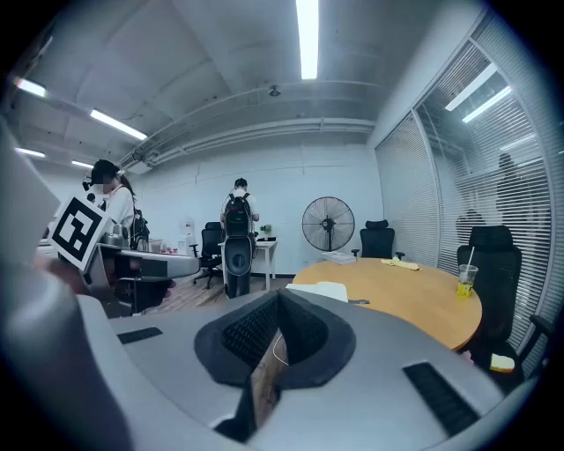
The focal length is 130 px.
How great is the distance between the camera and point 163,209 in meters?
3.013

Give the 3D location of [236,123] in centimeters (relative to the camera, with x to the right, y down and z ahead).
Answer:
(-93.2, -210.8, 237.4)

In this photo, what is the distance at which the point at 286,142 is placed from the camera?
8.195 feet

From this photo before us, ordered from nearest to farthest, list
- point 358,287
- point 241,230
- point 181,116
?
point 358,287 < point 241,230 < point 181,116

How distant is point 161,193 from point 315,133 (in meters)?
4.330

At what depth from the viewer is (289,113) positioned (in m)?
2.217

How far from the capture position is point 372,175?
6.939 feet

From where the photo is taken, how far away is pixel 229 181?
266.5 centimetres

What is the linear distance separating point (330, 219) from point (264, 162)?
172.0 centimetres

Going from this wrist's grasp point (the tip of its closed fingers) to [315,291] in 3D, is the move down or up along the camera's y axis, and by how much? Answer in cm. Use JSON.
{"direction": "down", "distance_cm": 24.7}

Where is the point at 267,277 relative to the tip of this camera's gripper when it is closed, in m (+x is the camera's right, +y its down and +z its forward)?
(-0.192, 0.797, 1.842)

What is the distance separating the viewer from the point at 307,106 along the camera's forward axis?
218.9 cm

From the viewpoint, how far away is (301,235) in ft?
7.856

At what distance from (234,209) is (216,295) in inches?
53.56

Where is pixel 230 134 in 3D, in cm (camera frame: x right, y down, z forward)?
(-92.5, -163.8, 211.5)

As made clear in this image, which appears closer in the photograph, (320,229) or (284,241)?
(320,229)

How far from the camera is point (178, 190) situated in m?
2.927

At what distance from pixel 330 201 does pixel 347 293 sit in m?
1.550

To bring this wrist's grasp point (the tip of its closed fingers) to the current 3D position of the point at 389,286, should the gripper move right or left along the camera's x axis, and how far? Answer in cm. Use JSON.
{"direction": "right", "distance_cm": 53.8}

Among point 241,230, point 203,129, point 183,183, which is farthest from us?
point 183,183

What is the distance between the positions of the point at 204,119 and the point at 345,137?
299.2 cm

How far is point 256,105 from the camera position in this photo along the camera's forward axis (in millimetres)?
1981

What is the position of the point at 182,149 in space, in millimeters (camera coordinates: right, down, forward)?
(-2133, -1607, 2305)

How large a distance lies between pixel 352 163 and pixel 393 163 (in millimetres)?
817

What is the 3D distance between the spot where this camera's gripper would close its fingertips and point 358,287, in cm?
64.6

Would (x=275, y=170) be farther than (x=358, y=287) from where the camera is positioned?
Yes

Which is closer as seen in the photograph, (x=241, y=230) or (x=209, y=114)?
(x=241, y=230)
